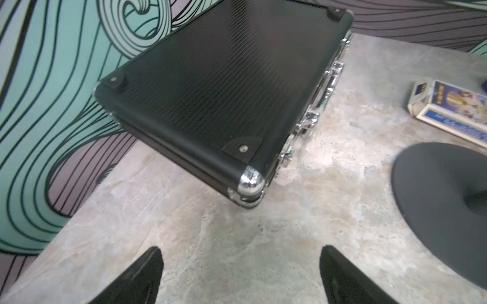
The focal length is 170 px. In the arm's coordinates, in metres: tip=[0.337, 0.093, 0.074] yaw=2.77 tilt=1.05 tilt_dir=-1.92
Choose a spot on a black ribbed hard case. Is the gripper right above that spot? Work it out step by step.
Black ribbed hard case: at (224, 86)
Going straight down, the gripper lands at: (243, 260)
Error right in the image ≈ -0.017 m
Error up in the image ≈ 0.146 m
Image right, in the arm's axes = (cos(yaw), sin(yaw)) = (cos(2.77), sin(2.77)) = (-0.932, 0.363)
Image up, in the arm's axes = (-sin(yaw), cos(yaw)) = (-0.363, -0.932)
Move = error right × image right + error up × image up = -0.017 × (-0.932, 0.363) + 0.146 × (-0.363, -0.932) = (-0.037, -0.142) m
Goal = tip + move = (0.337, 0.093) + (-0.037, -0.142) = (0.300, -0.049) m
Distance to move = √((-0.037)² + (-0.142)²) = 0.147 m
Lined up (within 0.02 m)? 0.147 ≥ 0.02, so no
